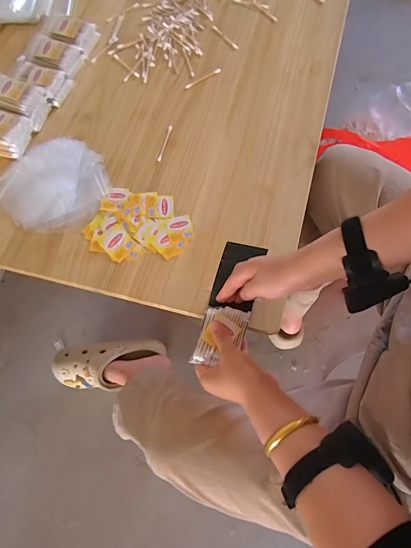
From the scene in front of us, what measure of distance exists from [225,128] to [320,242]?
33.9cm

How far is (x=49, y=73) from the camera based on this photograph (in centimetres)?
67.3

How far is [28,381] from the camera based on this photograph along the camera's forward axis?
41.30 inches

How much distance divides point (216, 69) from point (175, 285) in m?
0.41

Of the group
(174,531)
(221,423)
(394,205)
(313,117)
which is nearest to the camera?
(394,205)

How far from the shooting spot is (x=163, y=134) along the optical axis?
651 millimetres

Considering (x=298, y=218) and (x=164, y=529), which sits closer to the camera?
(x=298, y=218)

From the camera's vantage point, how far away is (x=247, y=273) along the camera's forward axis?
47.6 centimetres

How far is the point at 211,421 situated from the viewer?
51.8 centimetres

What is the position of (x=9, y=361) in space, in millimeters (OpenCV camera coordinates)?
(-504, 229, 1065)

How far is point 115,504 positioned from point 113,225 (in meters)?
0.72

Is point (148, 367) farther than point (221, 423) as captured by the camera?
Yes

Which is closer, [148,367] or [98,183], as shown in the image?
[98,183]

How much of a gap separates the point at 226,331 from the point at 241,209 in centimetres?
19.6

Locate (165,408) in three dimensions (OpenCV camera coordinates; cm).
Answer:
(-5.5, 20.3, 59.2)

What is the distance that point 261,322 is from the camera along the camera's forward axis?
1.763 ft

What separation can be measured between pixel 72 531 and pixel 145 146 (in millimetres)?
877

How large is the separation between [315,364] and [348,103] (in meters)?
0.93

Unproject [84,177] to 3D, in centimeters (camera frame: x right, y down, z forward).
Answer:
(-18.7, -15.5, 63.3)

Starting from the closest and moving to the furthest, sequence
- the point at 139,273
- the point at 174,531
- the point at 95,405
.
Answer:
1. the point at 139,273
2. the point at 174,531
3. the point at 95,405

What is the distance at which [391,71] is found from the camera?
52.31 inches

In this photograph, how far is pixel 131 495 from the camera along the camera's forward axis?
3.122 ft

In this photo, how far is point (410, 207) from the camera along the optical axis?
1.130 feet
